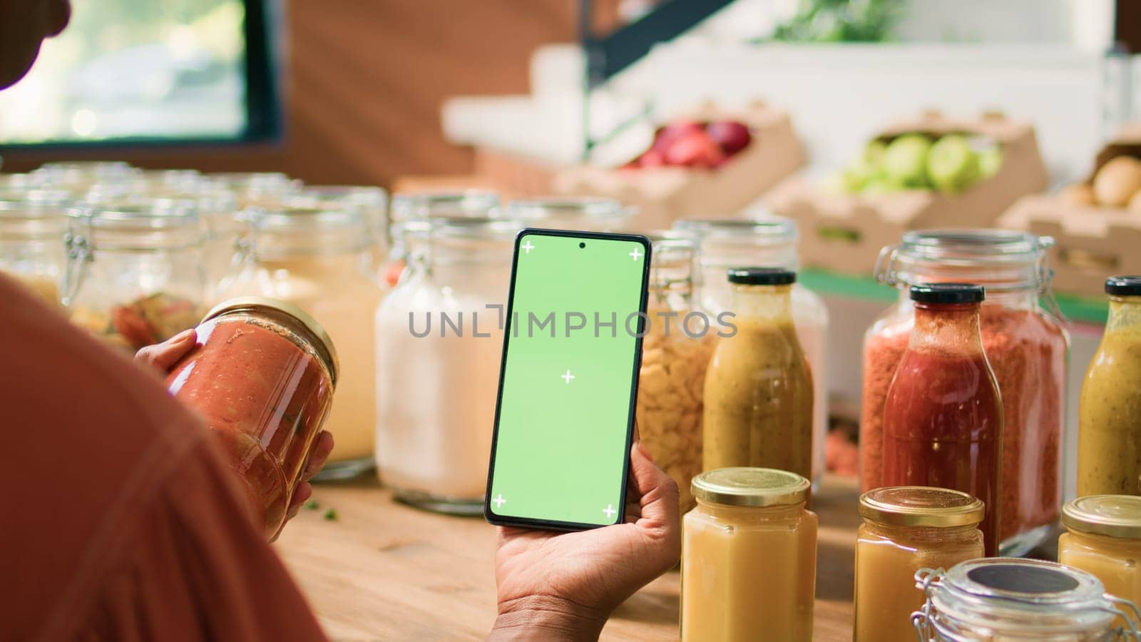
Before the grasp: does the clamp lid glass jar @ 1007,351 fit within a 20 cm grip aperture? (yes/no) Yes.
Before the grasp: does the red sauce bottle @ 946,404 fit within a 10 cm grip aperture? (yes/no) Yes.
Before the grasp: does the smartphone fit within a 5.1 cm grip aperture? (yes/no) No.
Before the grasp: does the bottle of mustard @ 759,379 fit within a 11 cm grip aperture? (yes/no) Yes.
Size comparison between the red sauce bottle @ 946,404 and the glass jar with white powder @ 443,360, please. Which is bigger? glass jar with white powder
quick check: the cardboard crate @ 911,208 or the red sauce bottle @ 946,404 closer to cam? red sauce bottle
